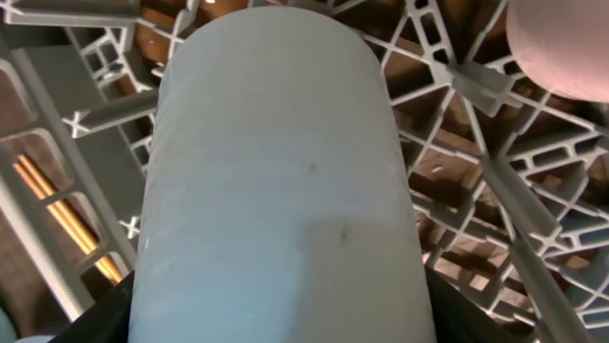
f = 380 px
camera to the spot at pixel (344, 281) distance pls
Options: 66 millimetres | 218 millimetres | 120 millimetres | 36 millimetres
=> 66 millimetres
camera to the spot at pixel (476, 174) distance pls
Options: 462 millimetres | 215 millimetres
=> 215 millimetres
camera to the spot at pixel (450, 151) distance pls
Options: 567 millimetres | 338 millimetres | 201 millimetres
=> 201 millimetres
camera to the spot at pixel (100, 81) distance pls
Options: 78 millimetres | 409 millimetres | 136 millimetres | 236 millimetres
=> 236 millimetres
